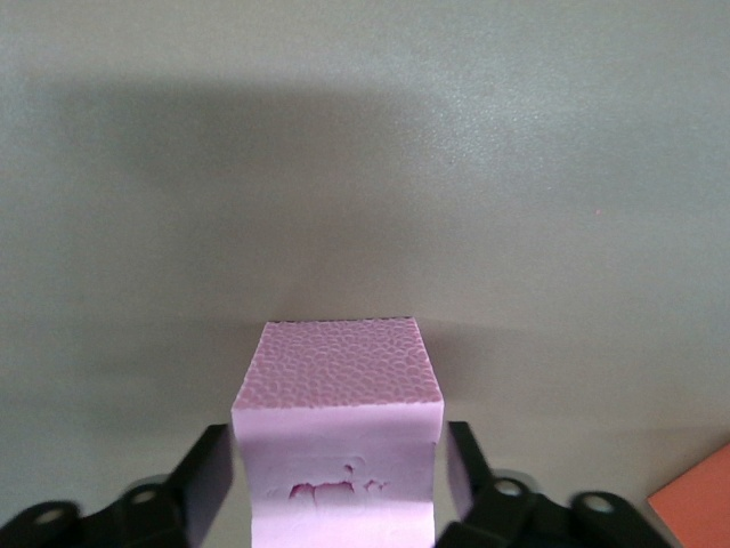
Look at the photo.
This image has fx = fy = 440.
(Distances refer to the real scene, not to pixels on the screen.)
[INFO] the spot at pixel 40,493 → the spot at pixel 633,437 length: 273 millimeters
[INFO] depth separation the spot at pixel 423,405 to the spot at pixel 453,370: 65 millimeters
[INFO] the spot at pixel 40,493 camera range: 199 millimeters
